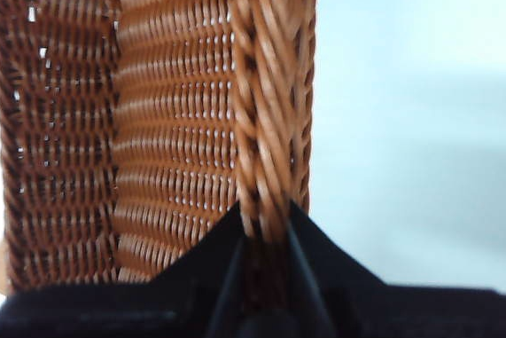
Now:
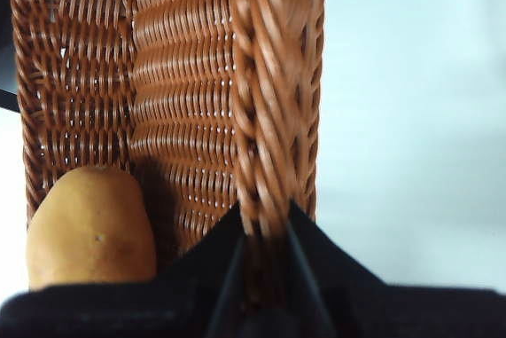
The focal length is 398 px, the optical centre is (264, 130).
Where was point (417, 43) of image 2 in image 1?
out of view
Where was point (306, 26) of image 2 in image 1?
moved
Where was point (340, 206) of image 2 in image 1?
[368, 147]
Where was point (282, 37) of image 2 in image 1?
moved
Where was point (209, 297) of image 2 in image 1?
on the gripper
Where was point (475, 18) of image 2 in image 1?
out of view
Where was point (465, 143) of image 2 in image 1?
out of view
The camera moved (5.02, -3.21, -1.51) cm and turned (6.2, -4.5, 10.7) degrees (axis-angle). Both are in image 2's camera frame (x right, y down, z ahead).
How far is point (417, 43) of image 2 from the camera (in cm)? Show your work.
Match in image 1: out of view, so can't triangulate
Depth by eye ≈ 33.0 cm
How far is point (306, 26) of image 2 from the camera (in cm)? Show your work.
Match in image 1: it moved, so can't triangulate
Depth by eye ≈ 12.0 cm
